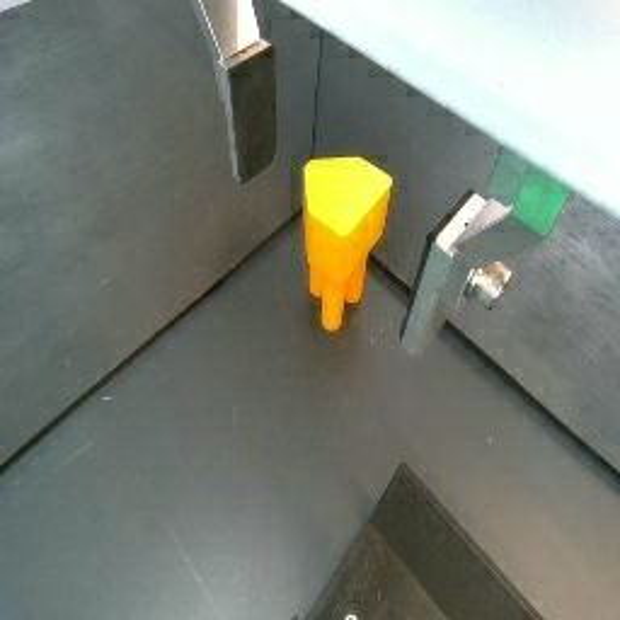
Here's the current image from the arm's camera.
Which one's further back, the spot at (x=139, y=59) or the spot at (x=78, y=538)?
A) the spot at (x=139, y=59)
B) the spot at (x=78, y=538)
A
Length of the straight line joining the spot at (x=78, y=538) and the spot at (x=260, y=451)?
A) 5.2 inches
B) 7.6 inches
A
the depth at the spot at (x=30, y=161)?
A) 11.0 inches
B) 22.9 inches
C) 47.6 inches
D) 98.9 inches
A
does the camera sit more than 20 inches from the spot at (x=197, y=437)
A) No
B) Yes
A
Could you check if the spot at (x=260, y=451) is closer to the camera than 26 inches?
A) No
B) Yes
B
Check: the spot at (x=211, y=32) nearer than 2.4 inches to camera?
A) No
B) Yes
A
